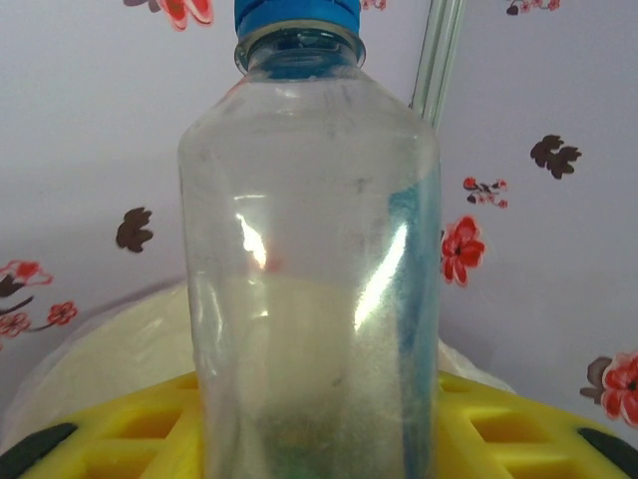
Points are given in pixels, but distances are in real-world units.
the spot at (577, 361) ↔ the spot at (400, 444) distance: 59.8 centimetres
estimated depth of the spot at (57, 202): 29.0 centimetres
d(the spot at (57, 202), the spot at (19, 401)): 14.3 centimetres
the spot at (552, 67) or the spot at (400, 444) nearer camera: the spot at (400, 444)
